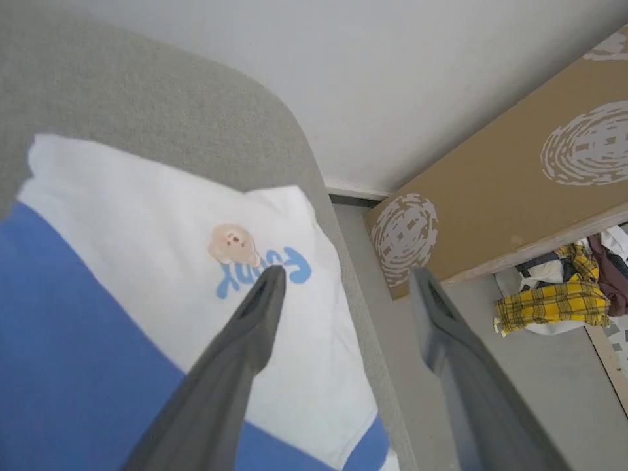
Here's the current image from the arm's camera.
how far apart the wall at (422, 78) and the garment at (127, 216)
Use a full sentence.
The wall at (422, 78) and the garment at (127, 216) sit about 51.6 centimeters from each other.
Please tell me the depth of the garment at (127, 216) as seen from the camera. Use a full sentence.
The photo places the garment at (127, 216) at a depth of 18.9 centimeters.
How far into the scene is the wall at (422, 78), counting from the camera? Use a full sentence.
The camera depth at the wall at (422, 78) is 53.1 centimeters.
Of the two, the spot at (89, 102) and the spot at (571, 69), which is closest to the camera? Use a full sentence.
Between the spot at (89, 102) and the spot at (571, 69), the lens is nearest to the spot at (89, 102).
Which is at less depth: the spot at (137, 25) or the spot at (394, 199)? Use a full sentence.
Checking the spot at (137, 25) against the spot at (394, 199), the one with less depth is the spot at (137, 25).
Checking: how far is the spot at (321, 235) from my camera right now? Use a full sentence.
The camera depth at the spot at (321, 235) is 27.0 centimeters.
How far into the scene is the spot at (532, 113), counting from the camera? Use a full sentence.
From the viewpoint of this photo, the spot at (532, 113) is 52.1 centimeters away.
